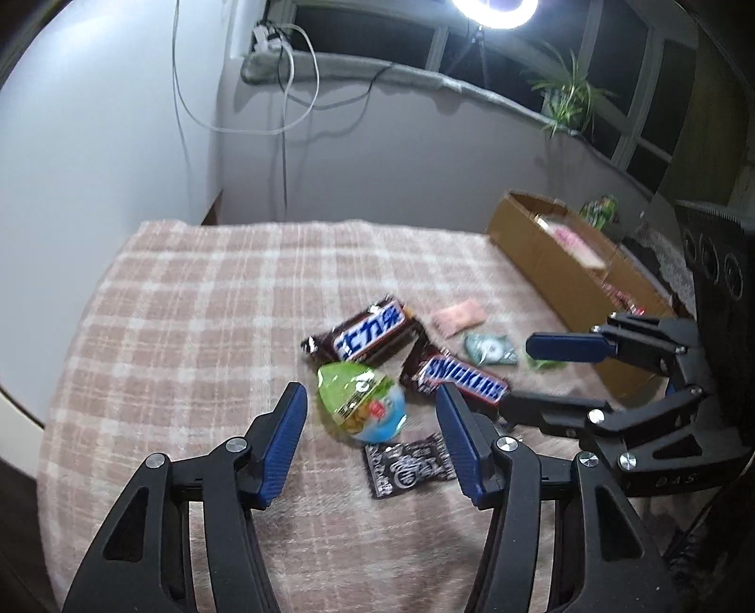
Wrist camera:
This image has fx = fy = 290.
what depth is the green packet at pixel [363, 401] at 13.8 cm.
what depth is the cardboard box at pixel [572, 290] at 22.1 cm.
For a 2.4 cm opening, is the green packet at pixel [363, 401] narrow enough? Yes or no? No.
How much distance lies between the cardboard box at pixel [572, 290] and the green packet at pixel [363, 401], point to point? 21.6 cm.
